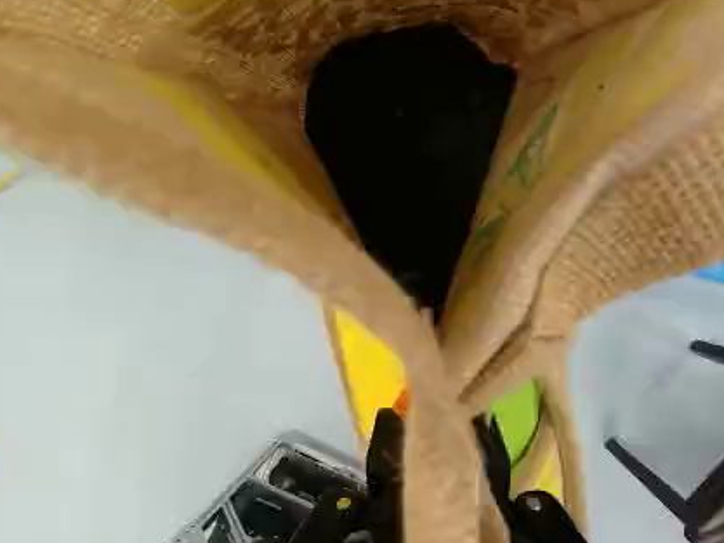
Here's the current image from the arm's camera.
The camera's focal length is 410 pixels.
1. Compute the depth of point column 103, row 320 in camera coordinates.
around 133.3 cm
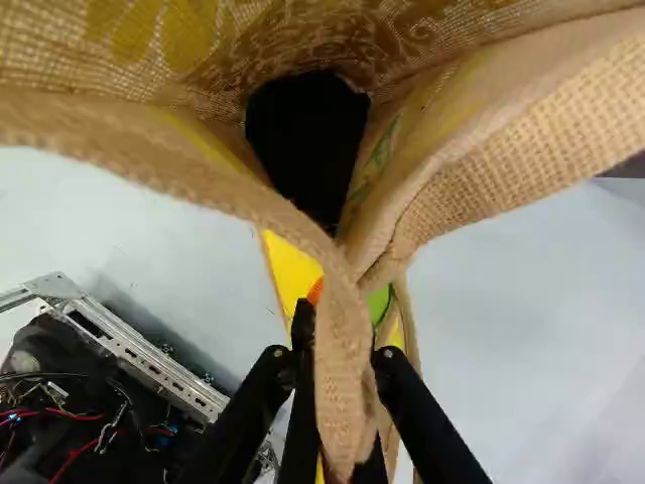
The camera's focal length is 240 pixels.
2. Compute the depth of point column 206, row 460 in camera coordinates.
around 8.1 cm
